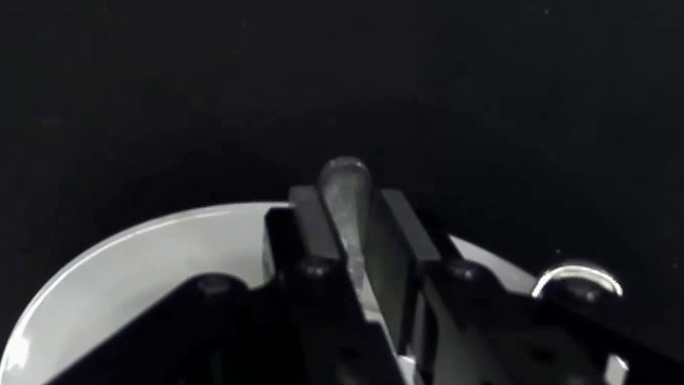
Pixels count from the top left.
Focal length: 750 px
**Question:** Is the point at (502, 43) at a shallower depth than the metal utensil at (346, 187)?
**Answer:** nope

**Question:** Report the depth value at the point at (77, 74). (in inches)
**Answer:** about 9.3 inches

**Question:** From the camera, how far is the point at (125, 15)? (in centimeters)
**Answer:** about 22.5 centimeters

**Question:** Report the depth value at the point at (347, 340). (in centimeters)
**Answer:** about 10.5 centimeters

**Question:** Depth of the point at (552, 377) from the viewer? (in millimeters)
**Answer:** about 104 millimeters

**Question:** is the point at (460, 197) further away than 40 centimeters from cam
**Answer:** nope

